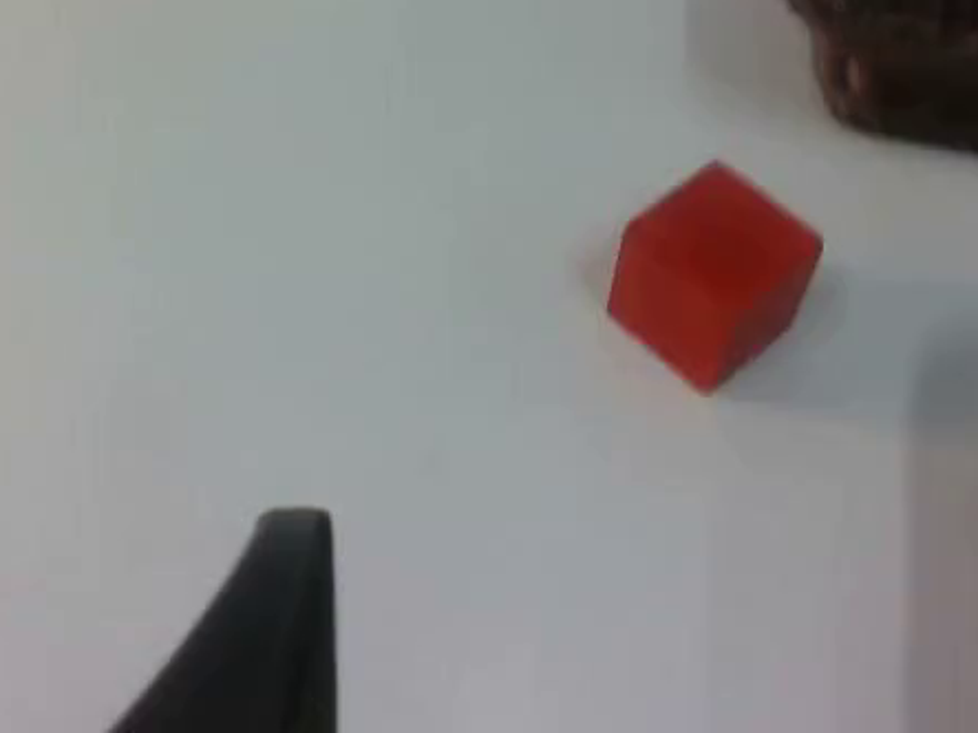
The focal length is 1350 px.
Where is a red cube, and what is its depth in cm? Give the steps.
Location: (716, 274)
Edges: (647, 346), (772, 199)
Size in pixels = sqrt((772 - 647)**2 + (346 - 199)**2) = 193 px
Physical size ~ 6.7 cm
Distance = focal length * physical size / size in pixels = 1350 * 6.7 / 193 = 46.9 cm
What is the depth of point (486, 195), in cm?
53.5
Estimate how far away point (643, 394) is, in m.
0.475
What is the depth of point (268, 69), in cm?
58.1
